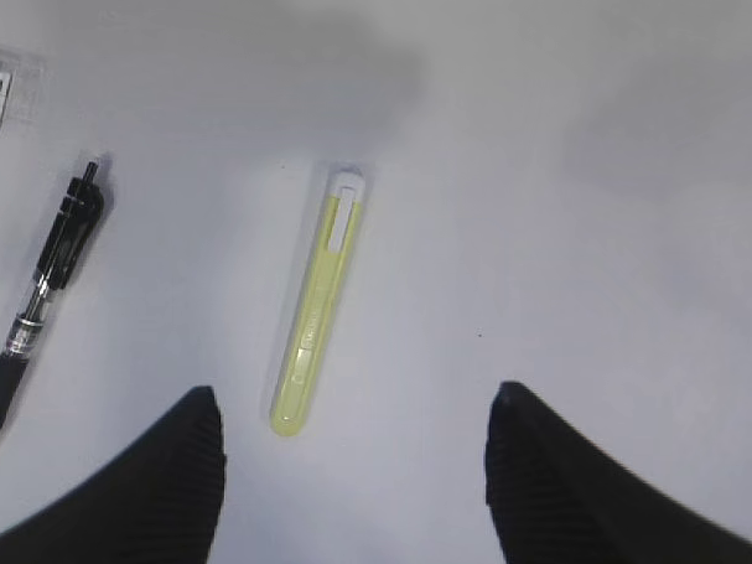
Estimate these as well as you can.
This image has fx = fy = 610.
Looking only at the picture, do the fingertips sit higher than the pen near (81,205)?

No.

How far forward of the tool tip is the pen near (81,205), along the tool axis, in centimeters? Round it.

16 cm or so.

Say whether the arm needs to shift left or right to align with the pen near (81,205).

Left, that's it.

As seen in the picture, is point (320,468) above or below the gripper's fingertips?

Point (320,468) appears below the gripper's fingertips in the picture.

